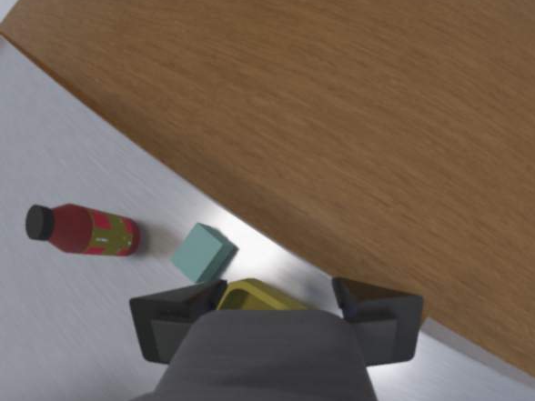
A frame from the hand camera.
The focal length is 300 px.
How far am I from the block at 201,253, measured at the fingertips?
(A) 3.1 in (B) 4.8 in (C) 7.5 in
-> B
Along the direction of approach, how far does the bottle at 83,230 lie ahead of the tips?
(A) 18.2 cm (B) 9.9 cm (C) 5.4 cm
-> C
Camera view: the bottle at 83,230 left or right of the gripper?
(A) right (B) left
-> B
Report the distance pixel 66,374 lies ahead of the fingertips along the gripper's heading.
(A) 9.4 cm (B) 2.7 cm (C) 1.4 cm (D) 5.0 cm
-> A
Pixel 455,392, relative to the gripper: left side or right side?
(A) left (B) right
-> B
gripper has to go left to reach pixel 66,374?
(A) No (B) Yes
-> B
